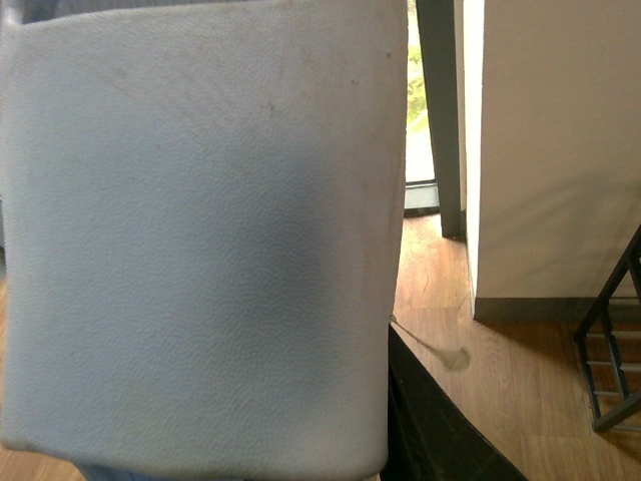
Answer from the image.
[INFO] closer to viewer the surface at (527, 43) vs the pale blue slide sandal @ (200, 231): the pale blue slide sandal @ (200, 231)
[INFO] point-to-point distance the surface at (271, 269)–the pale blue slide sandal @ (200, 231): 12 mm
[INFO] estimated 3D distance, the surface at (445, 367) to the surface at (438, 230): 313 mm
